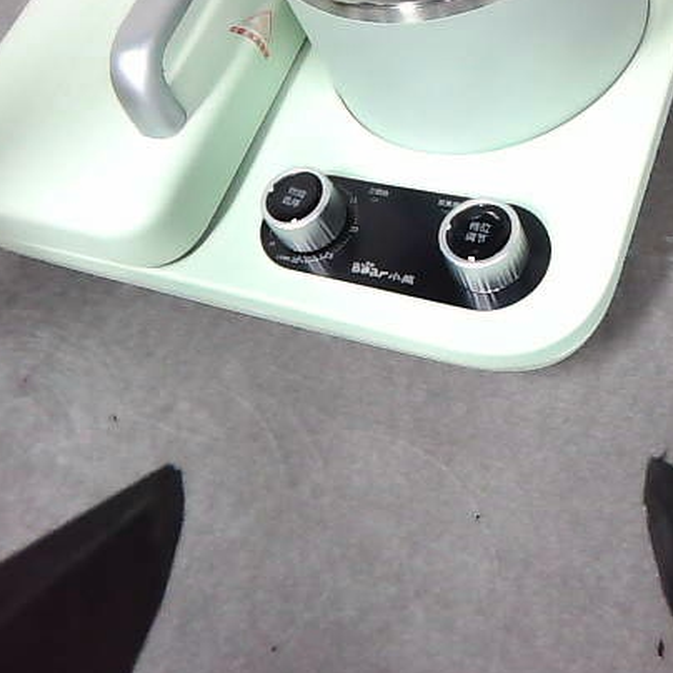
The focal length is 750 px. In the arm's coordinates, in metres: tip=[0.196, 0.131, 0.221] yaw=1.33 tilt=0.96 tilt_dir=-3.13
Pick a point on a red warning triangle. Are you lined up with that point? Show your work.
Red warning triangle: pixel (252, 29)
Going straight down, the gripper lands at: (590, 645)
Gap right in the image: about -0.117 m
Gap up in the image: about 0.268 m
Image right, in the arm's axes = (cos(yaw), sin(yaw)) = (cos(1.33), sin(1.33)) = (0.238, 0.971)
Image up, in the arm's axes = (-sin(yaw), cos(yaw)) = (-0.971, 0.238)
Move = gap right * image right + gap up * image up = -0.117 * (0.238, 0.971) + 0.268 * (-0.971, 0.238) = (-0.288, -0.050) m
Target = tip + move = (0.196, 0.131) + (-0.288, -0.050) = (-0.092, 0.081) m
Distance to move = sqrt((-0.288)^2 + (-0.050)^2) = 0.292 m
Lined up (within 0.02 m)? 0.292 >= 0.02, so no
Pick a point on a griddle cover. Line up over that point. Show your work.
Griddle cover: pixel (82, 125)
Going straight down, the gripper lands at: (590, 645)
Gap right in the image: about -0.204 m
Gap up in the image: about 0.228 m
Image right, in the arm's axes = (cos(yaw), sin(yaw)) = (cos(1.33), sin(1.33)) = (0.238, 0.971)
Image up, in the arm's axes = (-sin(yaw), cos(yaw)) = (-0.971, 0.238)
Move = gap right * image right + gap up * image up = -0.204 * (0.238, 0.971) + 0.228 * (-0.971, 0.238) = (-0.270, -0.144) m
Target = tip + move = (0.196, 0.131) + (-0.270, -0.144) = (-0.074, -0.013) m
Distance to move = sqrt((-0.270)^2 + (-0.144)^2) = 0.306 m
Lined up before the move (within 0.02 m)? 0.306 >= 0.02, so no
